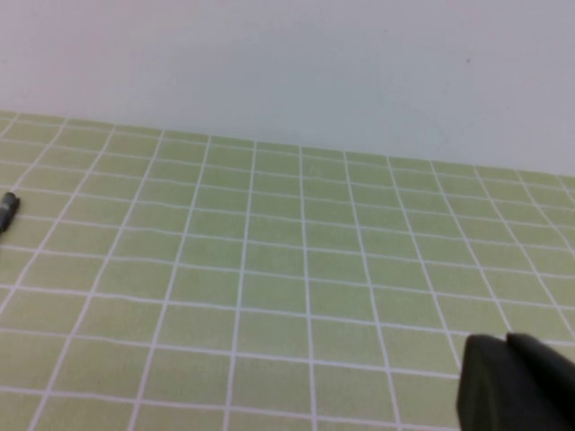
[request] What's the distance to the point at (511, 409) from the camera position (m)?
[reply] 0.084 metres
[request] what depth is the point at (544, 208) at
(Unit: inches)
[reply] 20.9 inches
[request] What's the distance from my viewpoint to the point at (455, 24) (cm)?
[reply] 49.9 centimetres
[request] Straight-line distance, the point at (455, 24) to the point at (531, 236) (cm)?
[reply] 20.4 centimetres
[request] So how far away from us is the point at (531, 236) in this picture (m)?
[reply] 0.487 metres
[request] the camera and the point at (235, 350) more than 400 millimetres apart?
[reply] no
